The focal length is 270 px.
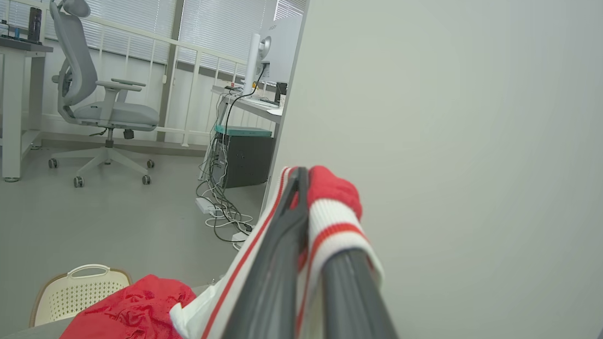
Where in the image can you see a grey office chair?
(91, 92)

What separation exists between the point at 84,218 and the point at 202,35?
2.115 m

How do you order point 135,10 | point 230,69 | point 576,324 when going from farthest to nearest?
1. point 230,69
2. point 135,10
3. point 576,324

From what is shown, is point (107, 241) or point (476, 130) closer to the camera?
point (476, 130)

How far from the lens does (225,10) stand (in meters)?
2.852

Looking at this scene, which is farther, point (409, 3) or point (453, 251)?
point (409, 3)

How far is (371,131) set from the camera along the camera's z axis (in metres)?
0.753

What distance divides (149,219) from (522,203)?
6.400 ft

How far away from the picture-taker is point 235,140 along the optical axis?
2.262 m

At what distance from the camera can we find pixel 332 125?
2.856 feet

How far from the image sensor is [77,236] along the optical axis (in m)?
1.487

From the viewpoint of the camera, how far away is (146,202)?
2012 millimetres

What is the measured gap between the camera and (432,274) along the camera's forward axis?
0.607 m

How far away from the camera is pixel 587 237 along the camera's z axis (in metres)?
0.411

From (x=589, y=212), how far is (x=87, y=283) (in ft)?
4.583

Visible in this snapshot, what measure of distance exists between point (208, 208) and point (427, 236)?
1.779 meters

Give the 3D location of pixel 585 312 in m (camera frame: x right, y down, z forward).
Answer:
(0.476, 0.242, 0.408)

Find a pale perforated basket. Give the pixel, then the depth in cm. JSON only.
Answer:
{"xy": [80, 294], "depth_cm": 94.8}

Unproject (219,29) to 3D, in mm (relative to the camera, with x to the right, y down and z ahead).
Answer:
(-897, -1540, 2914)
